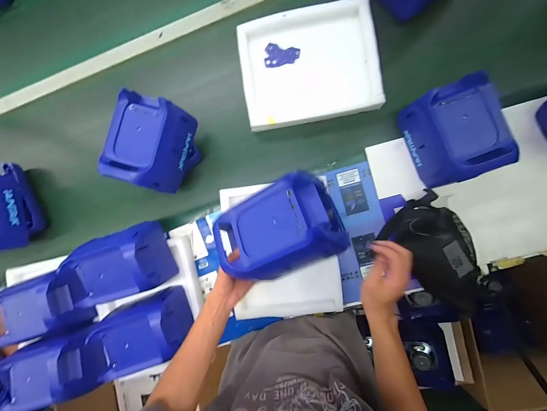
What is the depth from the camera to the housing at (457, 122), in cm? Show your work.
Edge pixels: (408, 151), (502, 113)
Real span across the view ≈ 23.3 cm
Apparent span = √((502 − 408)² + (151 − 113)²) = 101 px
Focal length ≈ 230 px
Distance from the camera = focal length × real span / apparent span = 230 × 23.3 / 101 = 53.1 cm
